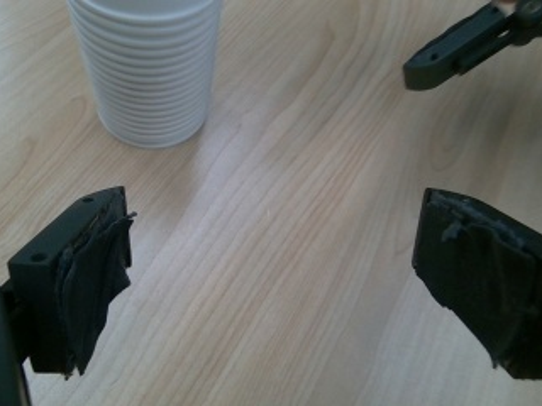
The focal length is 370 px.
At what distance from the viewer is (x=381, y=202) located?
0.248 m

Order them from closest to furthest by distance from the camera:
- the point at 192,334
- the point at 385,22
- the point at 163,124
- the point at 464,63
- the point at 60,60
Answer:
1. the point at 464,63
2. the point at 192,334
3. the point at 163,124
4. the point at 60,60
5. the point at 385,22

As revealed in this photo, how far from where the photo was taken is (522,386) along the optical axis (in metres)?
0.217

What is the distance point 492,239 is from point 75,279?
0.083 metres

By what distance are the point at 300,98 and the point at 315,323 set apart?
15.7cm

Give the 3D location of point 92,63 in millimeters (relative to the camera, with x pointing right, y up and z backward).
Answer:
(-90, 70, -176)

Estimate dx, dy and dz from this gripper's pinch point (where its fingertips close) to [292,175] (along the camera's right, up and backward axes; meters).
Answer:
(0.014, 0.020, -0.129)

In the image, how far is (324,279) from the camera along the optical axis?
21.6 cm

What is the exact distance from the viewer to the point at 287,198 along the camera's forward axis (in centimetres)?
23.3

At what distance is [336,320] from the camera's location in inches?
8.17

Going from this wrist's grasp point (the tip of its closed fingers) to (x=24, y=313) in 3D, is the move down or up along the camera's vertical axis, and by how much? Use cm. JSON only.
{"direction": "down", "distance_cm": 1.8}

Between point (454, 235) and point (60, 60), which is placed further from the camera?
point (60, 60)

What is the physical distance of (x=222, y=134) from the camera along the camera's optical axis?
0.796 feet

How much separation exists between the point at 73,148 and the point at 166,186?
6.3 centimetres

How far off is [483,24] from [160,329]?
199mm

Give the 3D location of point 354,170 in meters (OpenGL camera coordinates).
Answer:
(0.056, 0.022, -0.254)

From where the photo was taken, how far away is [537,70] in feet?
1.138

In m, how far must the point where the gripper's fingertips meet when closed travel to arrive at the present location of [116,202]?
0.044

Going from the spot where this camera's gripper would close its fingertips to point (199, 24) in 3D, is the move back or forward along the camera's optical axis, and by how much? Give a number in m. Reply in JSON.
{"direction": "forward", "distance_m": 0.049}

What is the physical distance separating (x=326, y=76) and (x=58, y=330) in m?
0.265

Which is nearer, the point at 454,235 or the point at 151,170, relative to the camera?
the point at 454,235

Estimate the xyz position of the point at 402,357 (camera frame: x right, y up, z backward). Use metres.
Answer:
(0.071, -0.085, -0.208)

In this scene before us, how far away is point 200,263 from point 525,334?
0.157 metres

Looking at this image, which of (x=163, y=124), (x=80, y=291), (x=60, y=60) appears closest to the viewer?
(x=80, y=291)

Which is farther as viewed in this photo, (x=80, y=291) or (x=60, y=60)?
(x=60, y=60)

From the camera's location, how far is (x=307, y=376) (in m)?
0.191

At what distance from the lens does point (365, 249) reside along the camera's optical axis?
0.231 metres
